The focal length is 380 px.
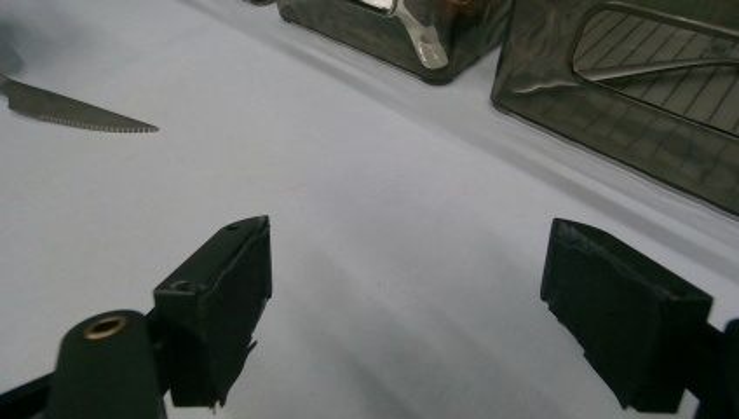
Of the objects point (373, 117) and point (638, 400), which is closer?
point (638, 400)

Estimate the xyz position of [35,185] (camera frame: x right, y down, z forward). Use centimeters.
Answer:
(-16.3, -1.2, 18.4)

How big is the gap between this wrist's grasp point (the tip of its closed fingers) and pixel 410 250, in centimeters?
3.6

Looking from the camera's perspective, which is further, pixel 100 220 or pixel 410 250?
pixel 100 220

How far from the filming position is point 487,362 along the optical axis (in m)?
0.118

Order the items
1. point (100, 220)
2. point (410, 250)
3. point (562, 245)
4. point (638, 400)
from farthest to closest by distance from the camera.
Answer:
point (100, 220), point (410, 250), point (562, 245), point (638, 400)

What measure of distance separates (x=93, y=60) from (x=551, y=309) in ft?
1.035

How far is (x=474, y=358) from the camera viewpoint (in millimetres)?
119

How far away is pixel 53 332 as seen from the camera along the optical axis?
0.444ft

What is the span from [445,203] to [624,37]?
182 millimetres

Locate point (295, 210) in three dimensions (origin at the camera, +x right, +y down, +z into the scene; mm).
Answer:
(-32, 0, 163)

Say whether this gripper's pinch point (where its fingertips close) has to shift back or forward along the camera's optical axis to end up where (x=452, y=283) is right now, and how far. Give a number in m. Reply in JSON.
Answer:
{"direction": "forward", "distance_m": 0.024}

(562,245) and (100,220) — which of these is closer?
(562,245)

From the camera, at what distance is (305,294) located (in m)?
0.138

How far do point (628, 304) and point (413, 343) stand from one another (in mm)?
69

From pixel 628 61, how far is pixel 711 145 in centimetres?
10.3

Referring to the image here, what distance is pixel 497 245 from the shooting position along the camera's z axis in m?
0.145

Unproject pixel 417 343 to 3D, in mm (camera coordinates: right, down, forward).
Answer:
(16, 44, 124)

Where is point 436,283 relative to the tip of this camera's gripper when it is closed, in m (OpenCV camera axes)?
(0.015, 0.020, 0.024)

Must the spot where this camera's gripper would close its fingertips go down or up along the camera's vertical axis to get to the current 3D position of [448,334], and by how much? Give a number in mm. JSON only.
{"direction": "down", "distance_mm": 35}

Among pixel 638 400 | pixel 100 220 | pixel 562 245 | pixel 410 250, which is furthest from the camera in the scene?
pixel 100 220

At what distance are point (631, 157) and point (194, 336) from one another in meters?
0.181

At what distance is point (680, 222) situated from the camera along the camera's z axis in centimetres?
14.7

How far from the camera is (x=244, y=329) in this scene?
7.8 centimetres

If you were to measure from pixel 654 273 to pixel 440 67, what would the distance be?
0.539ft

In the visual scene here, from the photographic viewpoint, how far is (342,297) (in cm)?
13.6

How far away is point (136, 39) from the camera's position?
275 mm
